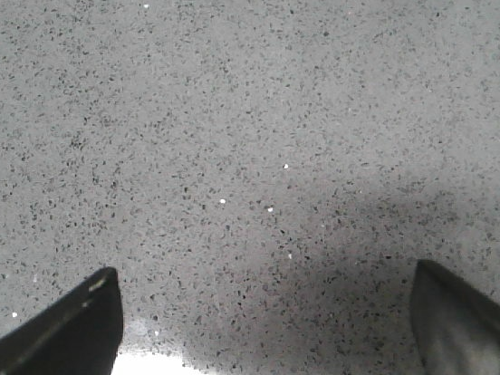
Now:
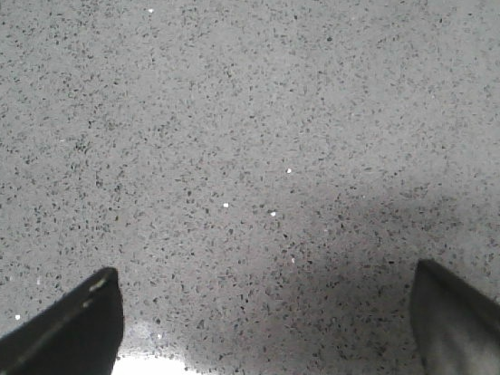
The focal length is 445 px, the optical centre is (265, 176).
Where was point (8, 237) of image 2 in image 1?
[4, 235]
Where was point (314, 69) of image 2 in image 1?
[311, 64]
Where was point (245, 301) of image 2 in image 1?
[242, 297]
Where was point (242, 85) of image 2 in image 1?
[238, 80]
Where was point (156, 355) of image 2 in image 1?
[153, 352]
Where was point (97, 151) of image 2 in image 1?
[93, 148]
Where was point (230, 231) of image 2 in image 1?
[227, 227]
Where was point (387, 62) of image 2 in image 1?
[383, 57]
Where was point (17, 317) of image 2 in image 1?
[14, 315]
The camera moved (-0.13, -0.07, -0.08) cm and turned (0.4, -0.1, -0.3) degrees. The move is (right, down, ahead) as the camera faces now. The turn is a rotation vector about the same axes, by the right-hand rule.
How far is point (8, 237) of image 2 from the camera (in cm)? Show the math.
Match in image 1: (4, 235)
Lens distortion: small
With the camera's turn undone = (4, 235) rotated by (-0.4, 0.1, 0.3) degrees = (4, 237)
Parallax in x = 4 - 8 = -4 px, too small to triangulate
Estimated depth ≈ 25.6 cm
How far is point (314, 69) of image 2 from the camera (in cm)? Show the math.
Match in image 1: (311, 64)
Lens distortion: small
With the camera's turn undone = (311, 64) rotated by (-0.4, 0.1, 0.3) degrees = (312, 68)
Parallax in x = 312 - 314 = -2 px, too small to triangulate
Estimated depth ≈ 28.4 cm
